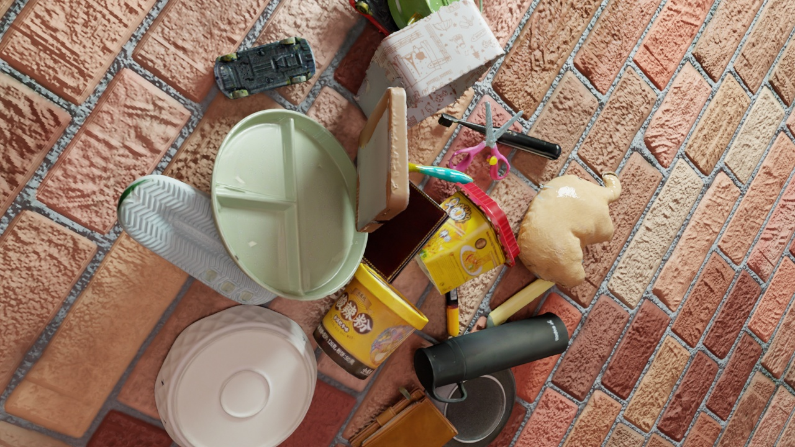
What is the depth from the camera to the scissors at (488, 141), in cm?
82.1
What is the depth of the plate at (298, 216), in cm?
67.8
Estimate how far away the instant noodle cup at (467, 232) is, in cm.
78.8
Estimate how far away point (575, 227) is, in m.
0.85
